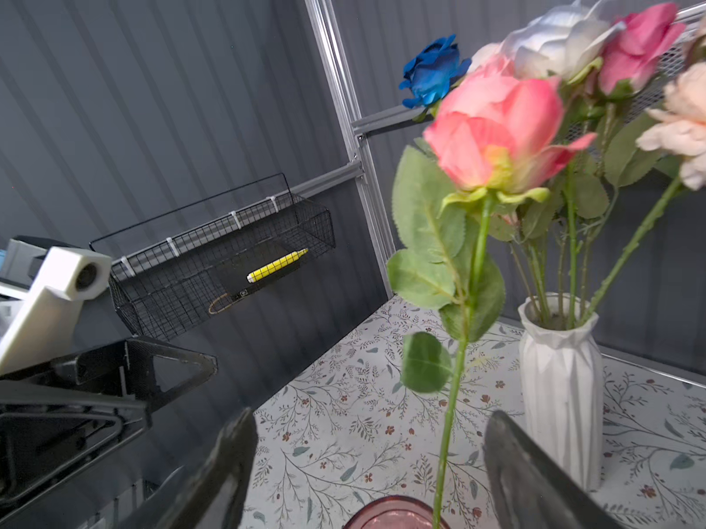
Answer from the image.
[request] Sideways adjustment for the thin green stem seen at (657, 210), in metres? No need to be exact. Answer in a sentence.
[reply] The left-right offset of the thin green stem seen at (657, 210) with respect to the end effector is 0.22 m right.
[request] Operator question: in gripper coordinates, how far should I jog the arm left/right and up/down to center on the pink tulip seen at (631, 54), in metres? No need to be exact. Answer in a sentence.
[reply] The in-plane displacement from the gripper axis to the pink tulip seen at (631, 54) amounts to 0.20 m right and 0.12 m up.
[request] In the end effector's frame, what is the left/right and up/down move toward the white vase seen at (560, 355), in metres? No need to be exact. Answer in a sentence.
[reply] To line the gripper up with the white vase seen at (560, 355) in its own frame, it should move 0.20 m right and 0.13 m down.
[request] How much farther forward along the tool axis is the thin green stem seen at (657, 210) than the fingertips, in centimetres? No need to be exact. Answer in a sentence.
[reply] To be level with the thin green stem seen at (657, 210), the gripper must still advance 15 cm.
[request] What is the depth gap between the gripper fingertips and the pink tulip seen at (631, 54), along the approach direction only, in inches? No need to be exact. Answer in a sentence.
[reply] In the pointing direction, the distance still to close between the jaws and the pink tulip seen at (631, 54) is 8 in.
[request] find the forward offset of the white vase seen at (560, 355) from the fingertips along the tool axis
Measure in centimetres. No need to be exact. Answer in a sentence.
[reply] The forward distance from the fingertips along the gripper's pointing direction to the white vase seen at (560, 355) is 16 cm.
